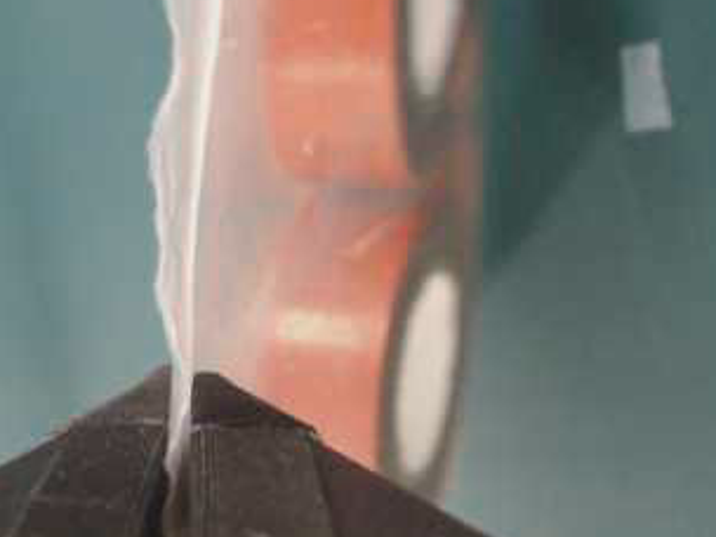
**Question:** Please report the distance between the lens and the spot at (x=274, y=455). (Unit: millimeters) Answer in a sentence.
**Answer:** The z-distance from the camera to the spot at (x=274, y=455) is 120 mm.

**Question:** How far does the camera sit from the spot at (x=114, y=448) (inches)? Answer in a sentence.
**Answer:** From the lens, the spot at (x=114, y=448) is about 4.8 in away.

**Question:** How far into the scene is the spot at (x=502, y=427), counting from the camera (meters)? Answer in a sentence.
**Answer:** The spot at (x=502, y=427) sits 0.356 m from the camera.

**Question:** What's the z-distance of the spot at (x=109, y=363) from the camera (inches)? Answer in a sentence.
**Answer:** The camera sees the spot at (x=109, y=363) at a depth of 14.6 in.

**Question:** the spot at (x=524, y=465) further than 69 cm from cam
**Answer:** nope

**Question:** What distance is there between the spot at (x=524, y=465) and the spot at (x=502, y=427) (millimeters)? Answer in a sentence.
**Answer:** The distance separating the spot at (x=524, y=465) and the spot at (x=502, y=427) is roughly 10 mm.

